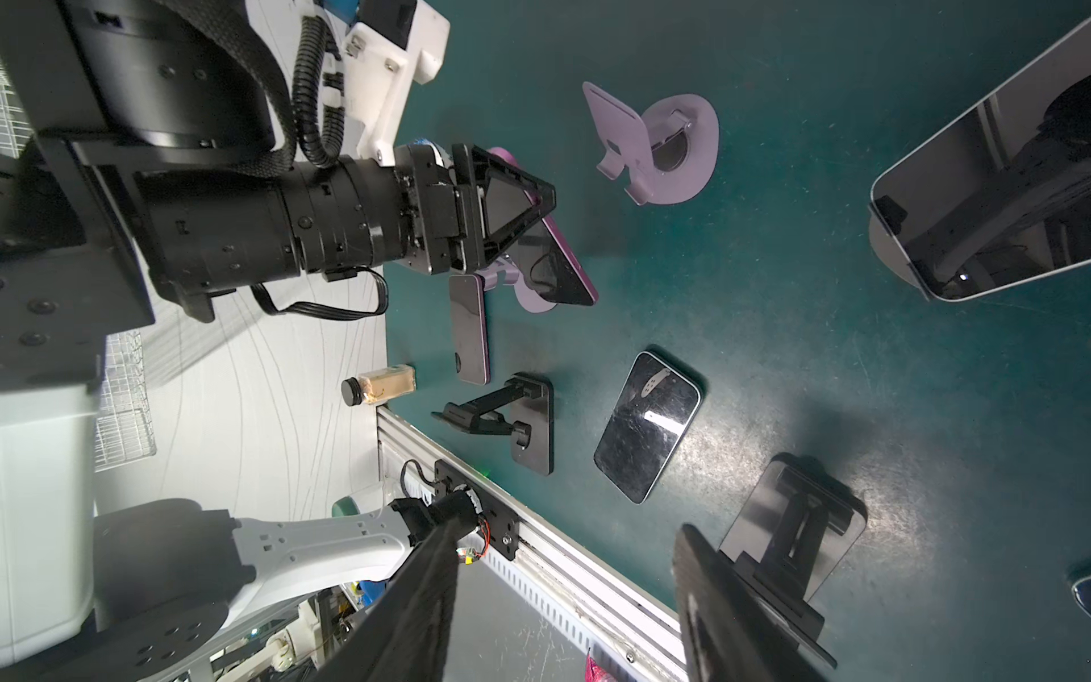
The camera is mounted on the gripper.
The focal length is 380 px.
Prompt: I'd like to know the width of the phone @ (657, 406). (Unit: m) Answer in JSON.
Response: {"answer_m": 0.07}

